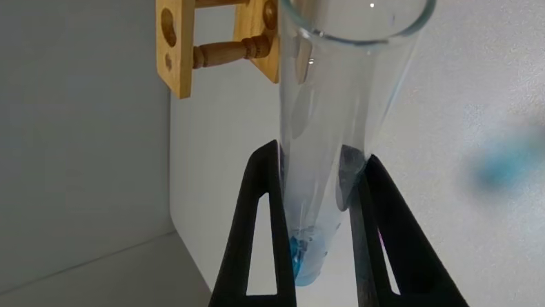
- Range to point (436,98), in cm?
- The camera is 22.5 cm from point (436,98).
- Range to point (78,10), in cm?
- The camera is 45.0 cm from point (78,10).
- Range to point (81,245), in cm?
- The camera is 64.4 cm from point (81,245).
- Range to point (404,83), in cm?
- The camera is 24.0 cm from point (404,83).
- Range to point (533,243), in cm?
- The camera is 19.7 cm from point (533,243).
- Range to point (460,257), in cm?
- The camera is 23.5 cm from point (460,257).
